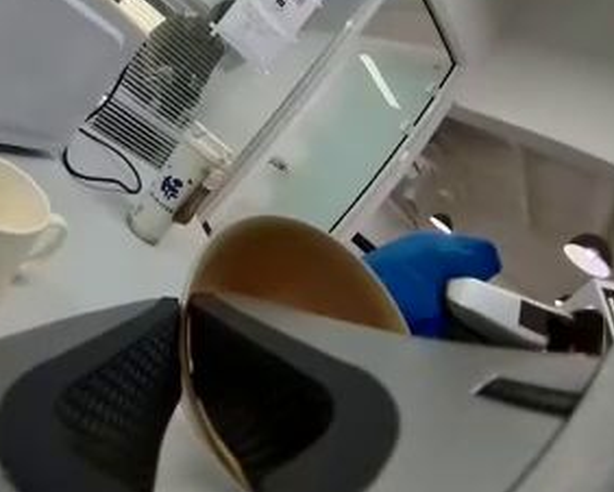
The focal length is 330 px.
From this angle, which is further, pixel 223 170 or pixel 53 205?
pixel 223 170

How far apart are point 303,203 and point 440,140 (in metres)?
2.955

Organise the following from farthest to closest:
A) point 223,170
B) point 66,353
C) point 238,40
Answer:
point 238,40
point 223,170
point 66,353

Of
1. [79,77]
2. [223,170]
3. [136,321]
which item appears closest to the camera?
[136,321]

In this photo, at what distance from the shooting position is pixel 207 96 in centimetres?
122.6

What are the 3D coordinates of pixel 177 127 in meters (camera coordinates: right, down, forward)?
(-0.523, -0.484, 1.237)

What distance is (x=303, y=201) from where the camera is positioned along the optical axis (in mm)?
2193

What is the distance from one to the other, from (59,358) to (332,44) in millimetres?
1677

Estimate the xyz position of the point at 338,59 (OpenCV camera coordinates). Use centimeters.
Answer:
(20.4, -87.0, 147.9)

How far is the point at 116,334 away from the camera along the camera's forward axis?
8.0 cm

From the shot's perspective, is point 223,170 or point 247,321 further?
point 223,170

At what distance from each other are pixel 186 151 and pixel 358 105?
5.688 ft

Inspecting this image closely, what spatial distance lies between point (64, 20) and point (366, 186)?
7.224 feet

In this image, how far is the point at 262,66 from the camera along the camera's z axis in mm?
1283

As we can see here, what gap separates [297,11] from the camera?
3.974 feet

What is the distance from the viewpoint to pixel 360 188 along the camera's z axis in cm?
229.8

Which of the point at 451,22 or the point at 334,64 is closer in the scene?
the point at 334,64

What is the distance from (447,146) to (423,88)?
2435mm

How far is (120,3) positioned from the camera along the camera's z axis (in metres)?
0.789

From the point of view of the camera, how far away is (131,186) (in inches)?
22.70

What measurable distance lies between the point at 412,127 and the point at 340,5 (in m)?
1.067

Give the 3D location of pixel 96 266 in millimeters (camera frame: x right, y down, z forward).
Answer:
(-228, 37, 327)

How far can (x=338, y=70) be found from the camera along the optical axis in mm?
1691
